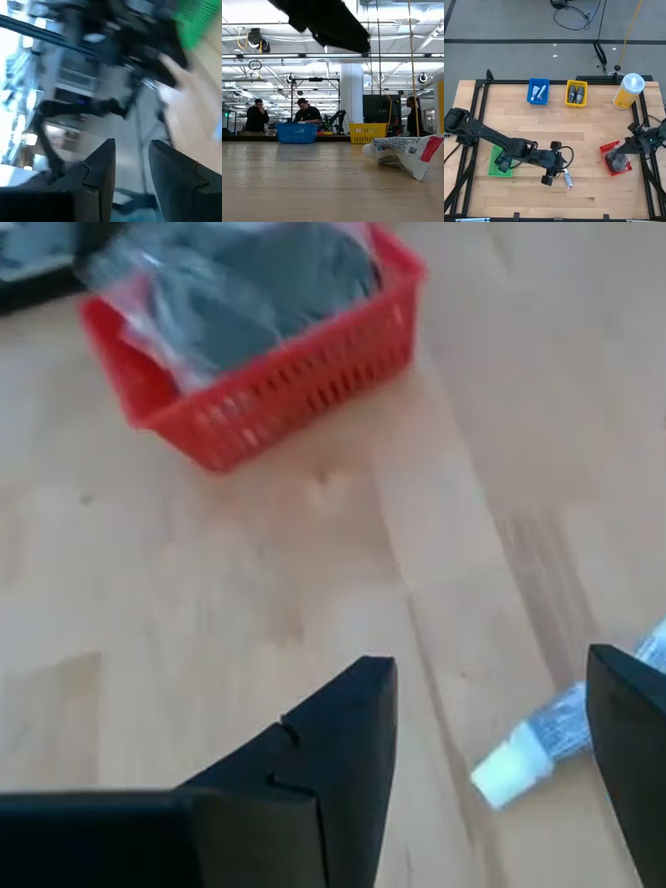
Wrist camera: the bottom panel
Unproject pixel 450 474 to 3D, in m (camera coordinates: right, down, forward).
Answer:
(0.057, -0.039, 0.284)

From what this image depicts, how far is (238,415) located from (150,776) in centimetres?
16.6

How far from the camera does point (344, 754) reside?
0.227 ft

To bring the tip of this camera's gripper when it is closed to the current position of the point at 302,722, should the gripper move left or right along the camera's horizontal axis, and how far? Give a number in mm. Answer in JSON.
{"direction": "left", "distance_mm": 32}

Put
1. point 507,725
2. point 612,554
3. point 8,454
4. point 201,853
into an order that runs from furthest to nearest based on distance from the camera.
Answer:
1. point 8,454
2. point 612,554
3. point 507,725
4. point 201,853

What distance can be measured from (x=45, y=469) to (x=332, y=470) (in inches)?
6.73

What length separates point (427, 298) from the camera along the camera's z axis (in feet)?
1.159

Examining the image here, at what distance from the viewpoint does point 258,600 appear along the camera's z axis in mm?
280

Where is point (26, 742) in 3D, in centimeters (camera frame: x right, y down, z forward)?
(-12.9, 8.0, 27.8)

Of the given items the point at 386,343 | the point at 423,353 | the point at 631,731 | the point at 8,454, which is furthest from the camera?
the point at 8,454

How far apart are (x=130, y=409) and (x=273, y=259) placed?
100 millimetres

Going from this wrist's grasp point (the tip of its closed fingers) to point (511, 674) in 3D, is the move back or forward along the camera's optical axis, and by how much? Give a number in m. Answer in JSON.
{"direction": "forward", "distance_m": 0.121}

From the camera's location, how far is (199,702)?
263 mm

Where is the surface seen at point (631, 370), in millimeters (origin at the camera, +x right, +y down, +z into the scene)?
(150, -94, 283)

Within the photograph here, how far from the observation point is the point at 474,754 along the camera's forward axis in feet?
0.712

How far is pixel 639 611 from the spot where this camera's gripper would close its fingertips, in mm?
150

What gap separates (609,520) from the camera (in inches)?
9.70

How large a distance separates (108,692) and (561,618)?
0.647 feet

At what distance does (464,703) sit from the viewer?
227 millimetres

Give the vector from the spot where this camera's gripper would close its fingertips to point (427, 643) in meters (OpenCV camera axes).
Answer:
(0.011, 0.016, 0.139)

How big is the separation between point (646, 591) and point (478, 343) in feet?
0.558

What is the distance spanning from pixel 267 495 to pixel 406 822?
170 mm

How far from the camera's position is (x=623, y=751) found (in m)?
0.082

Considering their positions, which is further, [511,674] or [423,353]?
[423,353]

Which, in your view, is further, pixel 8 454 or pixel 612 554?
pixel 8 454

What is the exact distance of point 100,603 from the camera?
305 millimetres

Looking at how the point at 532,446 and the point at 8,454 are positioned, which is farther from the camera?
the point at 8,454
